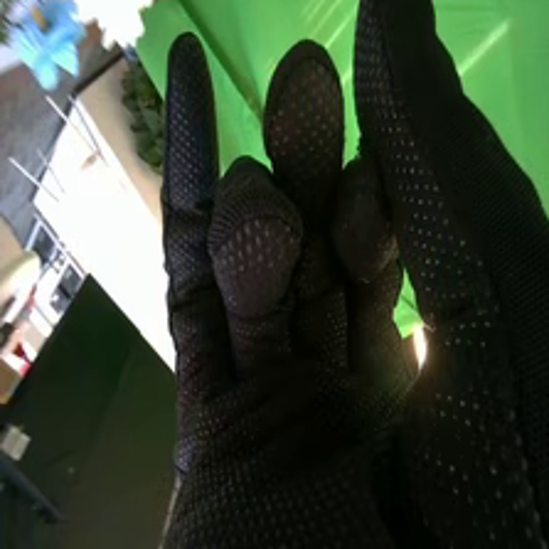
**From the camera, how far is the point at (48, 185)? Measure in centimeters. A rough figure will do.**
Approximately 311 centimeters.

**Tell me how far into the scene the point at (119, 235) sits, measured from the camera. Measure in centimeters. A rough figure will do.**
Approximately 328 centimeters.

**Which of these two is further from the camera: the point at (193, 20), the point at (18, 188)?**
The point at (18, 188).

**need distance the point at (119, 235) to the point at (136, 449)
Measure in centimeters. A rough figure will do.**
Approximately 301 centimeters.

